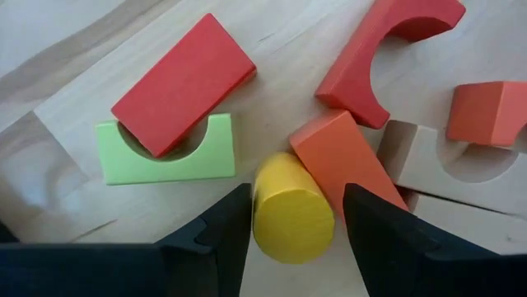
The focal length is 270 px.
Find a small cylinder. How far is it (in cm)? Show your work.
Position in the image: (294, 209)
Edges: (253, 229), (321, 191)
Span in the image = √((321 − 253)² + (229 − 191)²) = 78 px
Real span ≈ 2.8 cm
Distance = focal length × real span / span in the image = 270 × 2.8 / 78 = 9.7 cm
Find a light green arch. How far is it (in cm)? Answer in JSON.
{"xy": [169, 155], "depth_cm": 12.5}
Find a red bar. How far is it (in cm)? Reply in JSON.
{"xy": [183, 82], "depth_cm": 11.2}
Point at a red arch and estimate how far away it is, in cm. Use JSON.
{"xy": [359, 62], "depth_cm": 11.3}
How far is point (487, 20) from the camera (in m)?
0.137
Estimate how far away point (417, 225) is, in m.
0.069
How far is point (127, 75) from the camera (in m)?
0.140
